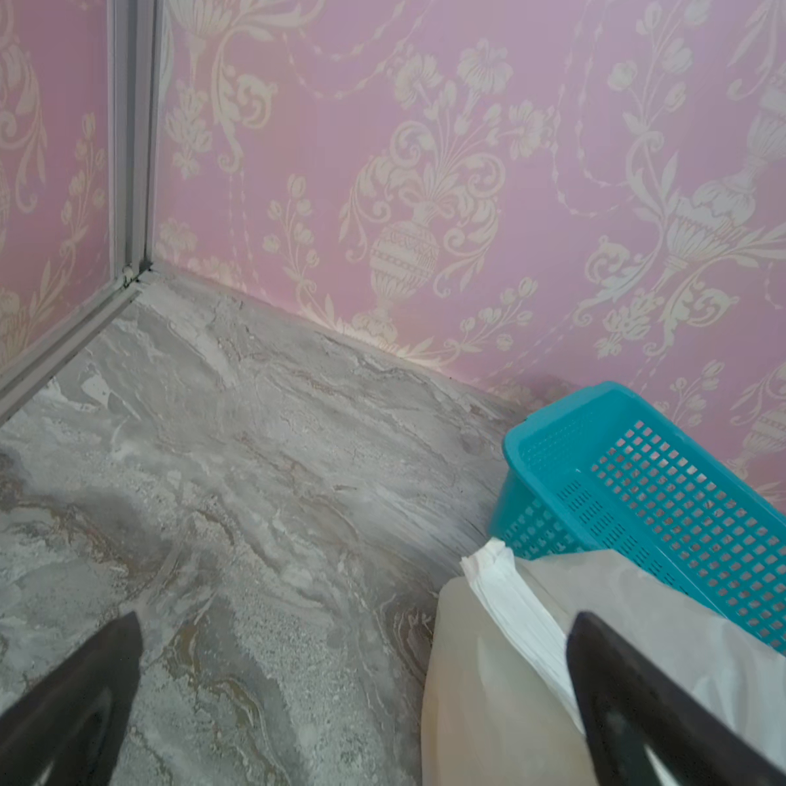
**Question:** In this camera frame, is the plastic bag at (500, 724) above or below where the gripper is pointing, i.e. should it move up or down?
**Answer:** down

**Question:** To grab the plastic bag at (500, 724), do I steer left or right?
**Answer:** right

**Question:** Does the TCP fall short of the plastic bag at (500, 724) after 1.1 in along its heading? (Y/N)
**Answer:** Y

